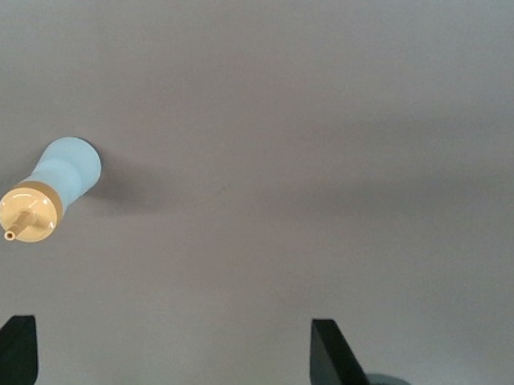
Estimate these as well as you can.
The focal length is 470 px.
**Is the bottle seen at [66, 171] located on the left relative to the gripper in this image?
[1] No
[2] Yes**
2

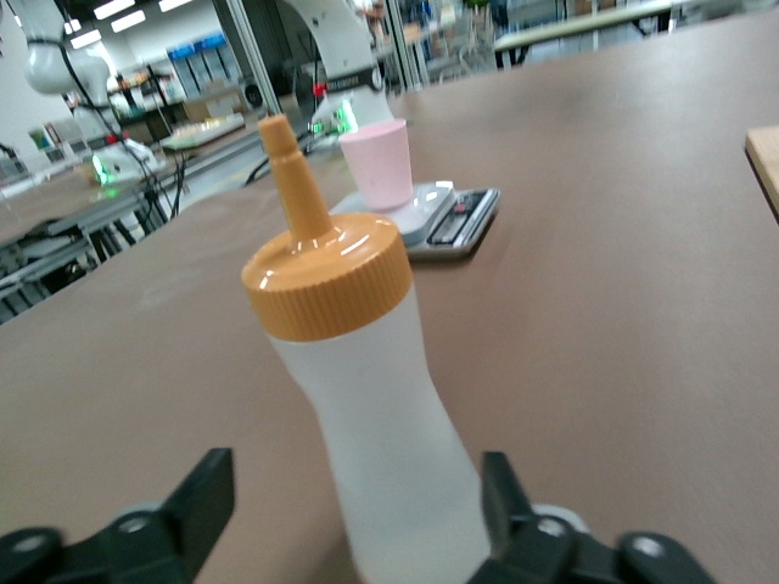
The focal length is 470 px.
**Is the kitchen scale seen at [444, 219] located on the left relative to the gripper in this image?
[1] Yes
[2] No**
2

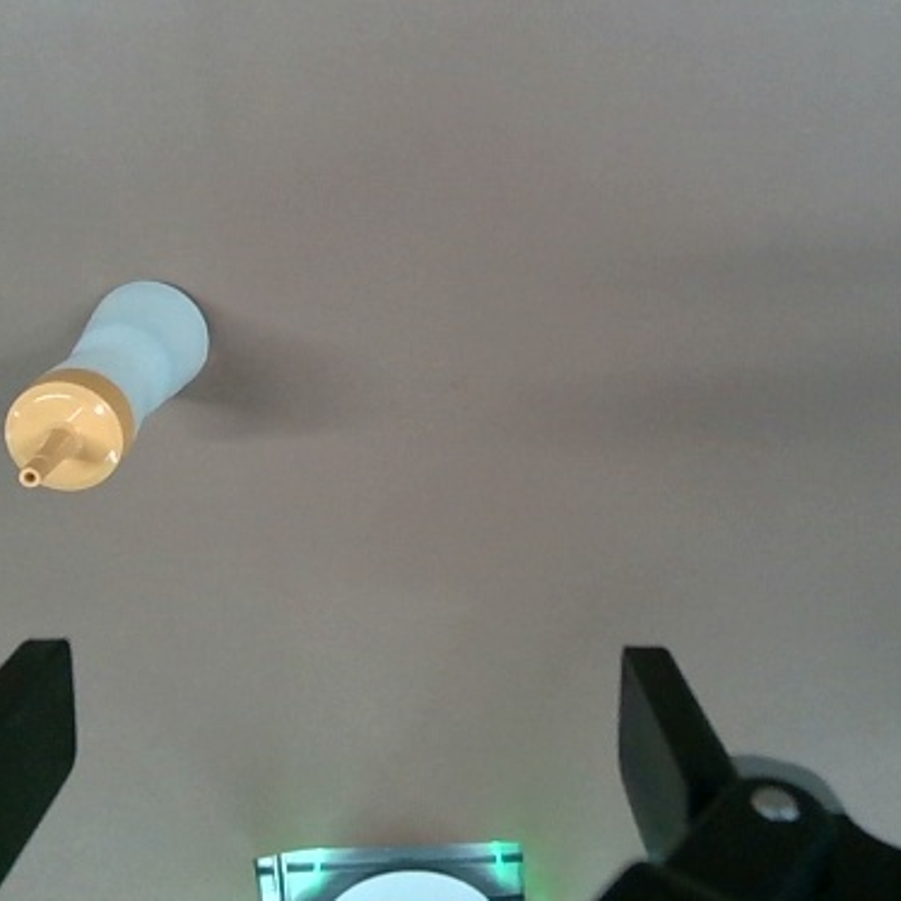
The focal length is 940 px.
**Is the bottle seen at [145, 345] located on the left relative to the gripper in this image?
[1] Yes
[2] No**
1

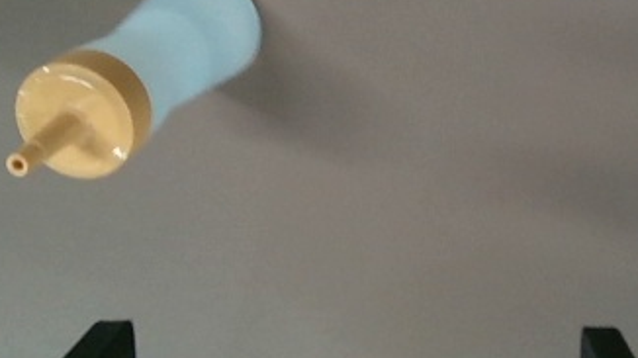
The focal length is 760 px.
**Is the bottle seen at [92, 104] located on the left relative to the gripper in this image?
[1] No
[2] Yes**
2

